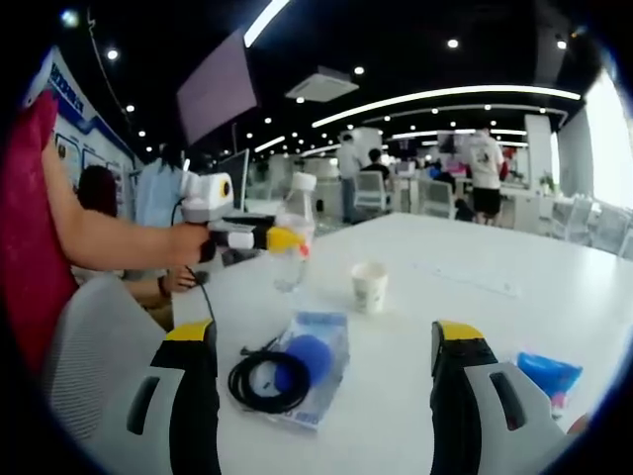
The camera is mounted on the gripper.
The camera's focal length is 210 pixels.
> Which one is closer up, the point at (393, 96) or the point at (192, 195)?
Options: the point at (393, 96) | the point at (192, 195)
the point at (192, 195)
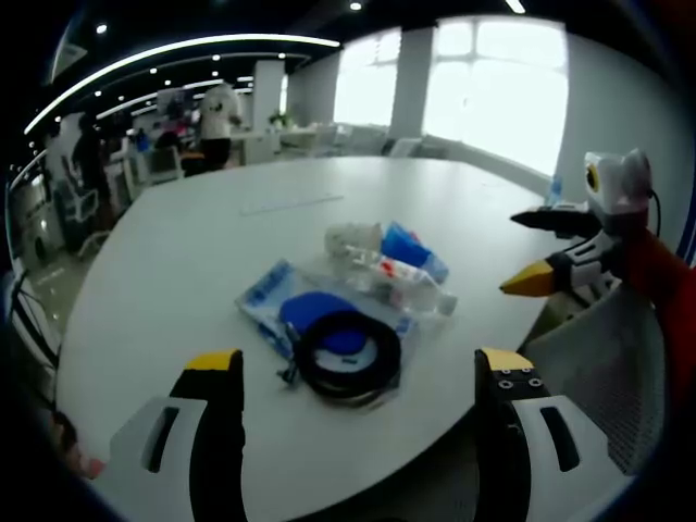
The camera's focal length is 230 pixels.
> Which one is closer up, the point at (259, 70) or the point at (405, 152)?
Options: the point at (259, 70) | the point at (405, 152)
the point at (405, 152)
